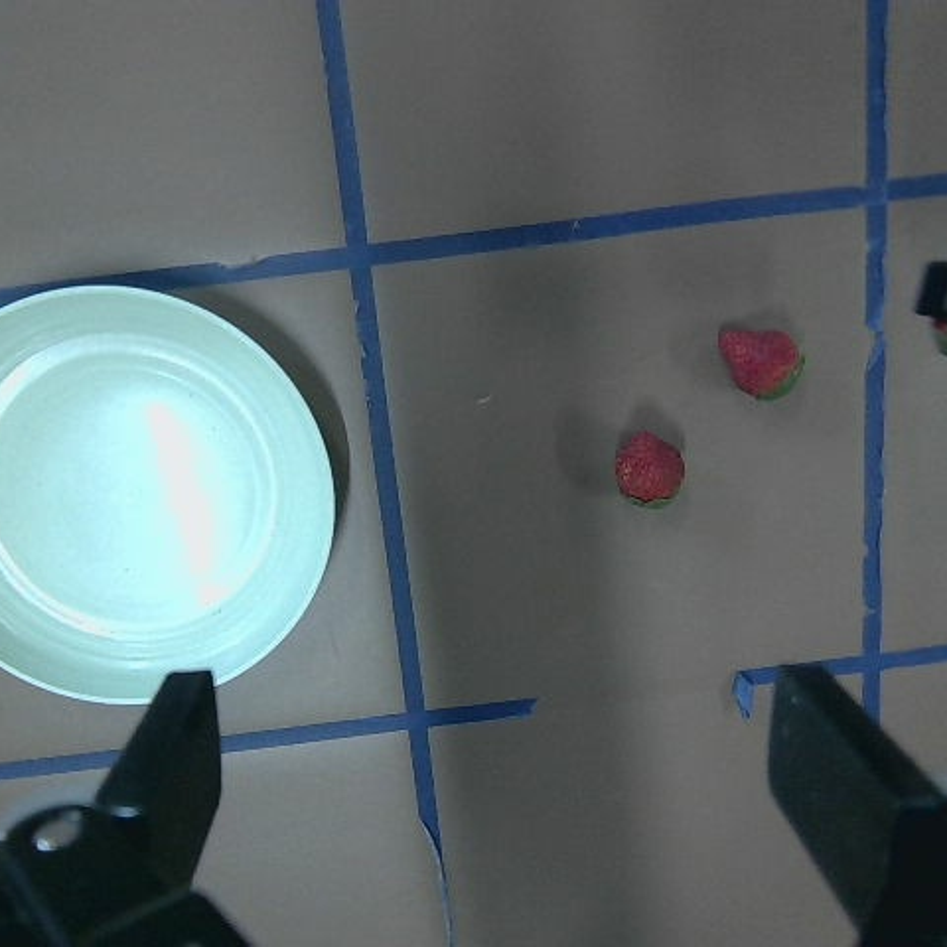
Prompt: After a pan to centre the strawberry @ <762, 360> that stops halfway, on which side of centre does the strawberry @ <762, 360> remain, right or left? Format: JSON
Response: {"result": "right"}

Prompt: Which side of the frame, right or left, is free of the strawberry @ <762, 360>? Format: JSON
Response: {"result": "left"}

